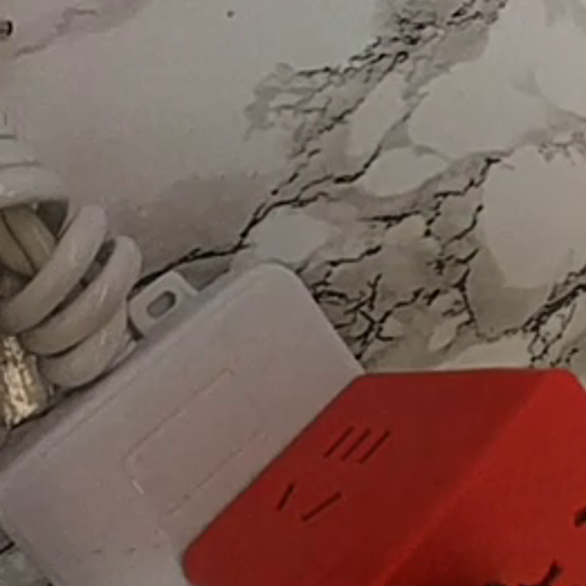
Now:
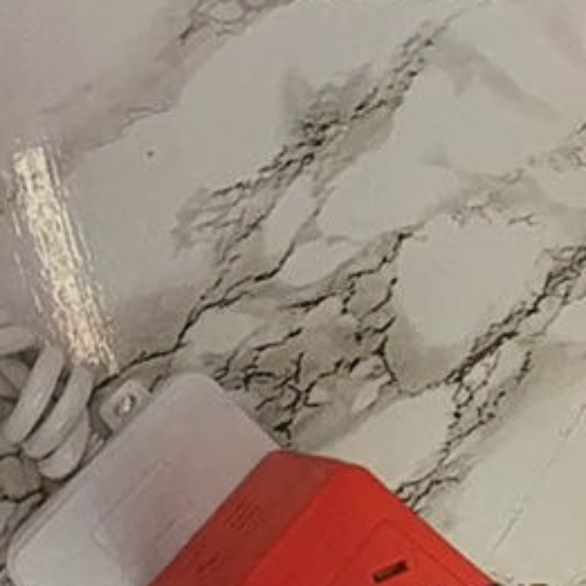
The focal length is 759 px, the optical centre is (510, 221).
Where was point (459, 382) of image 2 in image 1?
[535, 332]
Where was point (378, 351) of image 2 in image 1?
[459, 284]
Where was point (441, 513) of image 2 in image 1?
hidden
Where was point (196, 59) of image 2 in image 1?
out of view
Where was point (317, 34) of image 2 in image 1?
out of view
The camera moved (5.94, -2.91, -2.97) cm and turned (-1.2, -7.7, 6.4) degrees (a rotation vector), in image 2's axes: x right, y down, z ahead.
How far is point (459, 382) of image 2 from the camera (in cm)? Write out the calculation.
In image 1: (535, 332)
Lens distortion: small
Without the rotation = (535, 332) rotated by (1.2, 7.7, -6.4) degrees = (649, 308)
Parallax in x = 649 - 459 = 190 px
Pixels from centre = 649 - 510 = 139 px
Depth = (focal length * move right - pixels from centre * move ahead) / parallax = (759 * 5.94 - 139 * (-2.97)) / 190 = (4508.46 - (-412.83)) / 190 = 4921.29 / 190 = 25.9 cm
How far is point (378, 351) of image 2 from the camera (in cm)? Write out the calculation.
In image 1: (459, 284)
Lens distortion: small
Without the rotation = (459, 284) rotated by (1.2, 7.7, -6.4) degrees = (567, 268)
Parallax in x = 567 - 378 = 189 px
Pixels from centre = 567 - 510 = 57 px
Depth = (focal length * move right - pixels from centre * move ahead) / parallax = (759 * 5.94 - 57 * (-2.97)) / 189 = (4508.46 - (-169.29)) / 189 = 4677.75 / 189 = 24.8 cm
